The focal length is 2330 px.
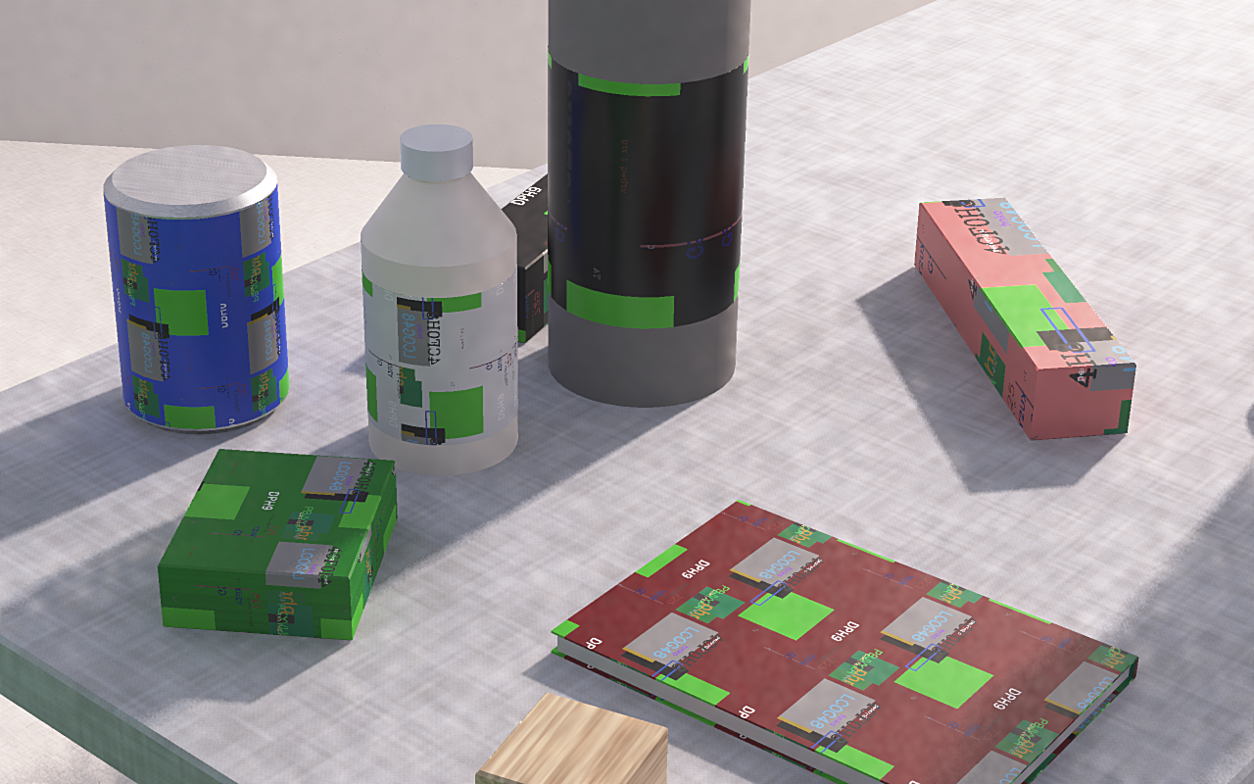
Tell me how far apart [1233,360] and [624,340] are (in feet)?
0.973

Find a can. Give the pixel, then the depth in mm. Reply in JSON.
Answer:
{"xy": [198, 287], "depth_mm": 990}

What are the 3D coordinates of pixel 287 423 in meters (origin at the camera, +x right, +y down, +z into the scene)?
(-0.151, 0.014, 1.038)

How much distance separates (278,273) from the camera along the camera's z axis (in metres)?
1.021

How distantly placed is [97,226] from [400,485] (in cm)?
224.0

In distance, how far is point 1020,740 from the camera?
0.824 meters

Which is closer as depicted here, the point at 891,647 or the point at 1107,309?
the point at 891,647

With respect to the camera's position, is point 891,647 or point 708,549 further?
point 708,549

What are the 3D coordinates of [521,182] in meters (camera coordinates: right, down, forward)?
(-0.058, -0.115, 1.281)

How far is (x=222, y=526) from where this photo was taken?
906 millimetres

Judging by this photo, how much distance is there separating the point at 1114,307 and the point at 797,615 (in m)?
0.342

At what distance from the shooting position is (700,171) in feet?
3.310

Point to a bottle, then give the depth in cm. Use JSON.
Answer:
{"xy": [440, 314], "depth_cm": 96.3}

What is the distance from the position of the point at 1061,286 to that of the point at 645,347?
20.4cm

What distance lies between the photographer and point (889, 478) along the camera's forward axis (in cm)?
100.4

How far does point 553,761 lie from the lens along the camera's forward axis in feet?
2.485

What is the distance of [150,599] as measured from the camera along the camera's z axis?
91.2cm

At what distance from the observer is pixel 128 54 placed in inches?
130.26

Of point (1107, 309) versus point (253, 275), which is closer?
point (253, 275)
